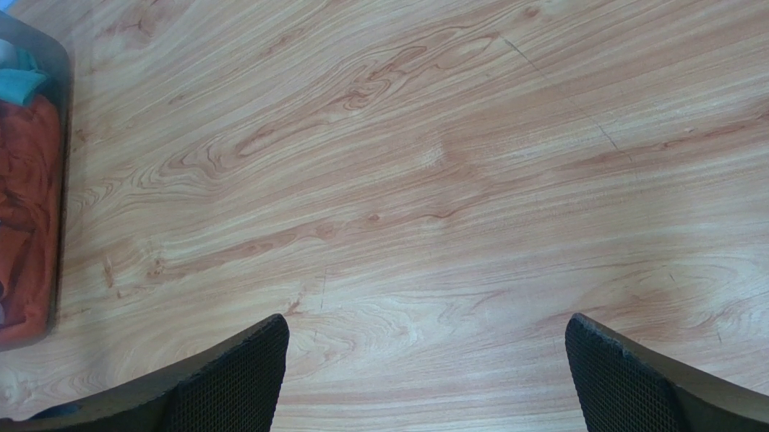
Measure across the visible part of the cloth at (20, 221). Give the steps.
True size ≈ 27.7 cm
Opposite edges: (15, 341), (26, 107)
Size in the image = √((26 − 15)² + (341 − 107)²) = 234 px
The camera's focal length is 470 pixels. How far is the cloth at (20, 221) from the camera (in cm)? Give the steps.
Distance = focal length × true size / size in the image = 470 × 27.7 / 234 = 55.6 cm
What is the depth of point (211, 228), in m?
0.450
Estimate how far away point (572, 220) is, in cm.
29.5
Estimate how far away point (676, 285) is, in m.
0.267
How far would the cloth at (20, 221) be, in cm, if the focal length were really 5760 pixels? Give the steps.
Distance = focal length × true size / size in the image = 5760 × 27.7 / 234 = 681.8 cm
